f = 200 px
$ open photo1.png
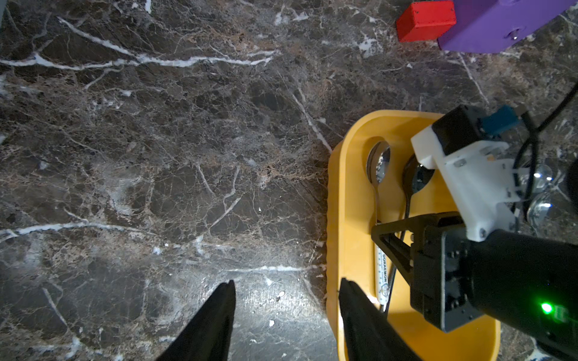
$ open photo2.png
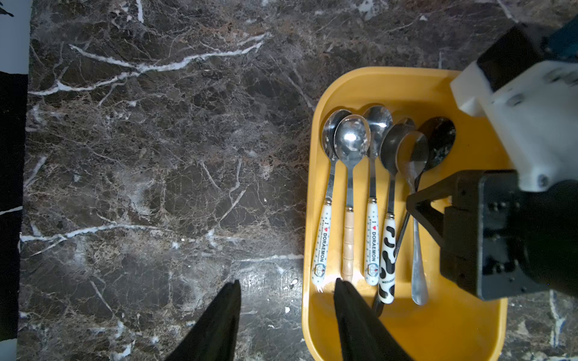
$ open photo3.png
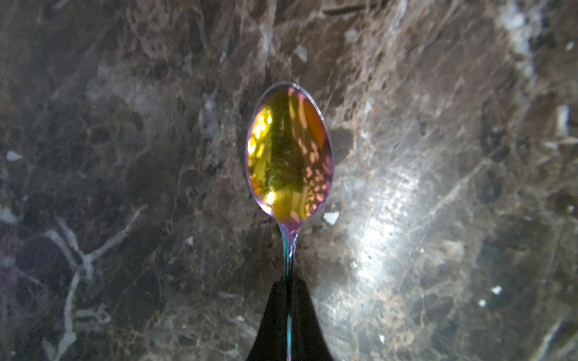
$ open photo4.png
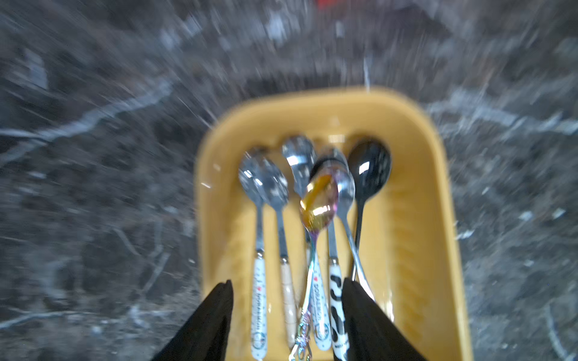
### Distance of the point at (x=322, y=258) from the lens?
about 0.187 m

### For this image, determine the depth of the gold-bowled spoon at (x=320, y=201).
about 0.160 m

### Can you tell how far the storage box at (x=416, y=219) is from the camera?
about 0.153 m

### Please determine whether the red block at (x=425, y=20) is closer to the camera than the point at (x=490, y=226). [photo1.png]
no

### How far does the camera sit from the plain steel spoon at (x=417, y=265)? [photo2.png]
about 0.226 m

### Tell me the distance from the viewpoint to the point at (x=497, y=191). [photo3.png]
about 0.083 m

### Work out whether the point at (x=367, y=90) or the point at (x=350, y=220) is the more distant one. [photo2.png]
the point at (x=350, y=220)

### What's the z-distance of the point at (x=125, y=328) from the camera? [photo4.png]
about 0.196 m

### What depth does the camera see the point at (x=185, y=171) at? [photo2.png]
about 0.235 m

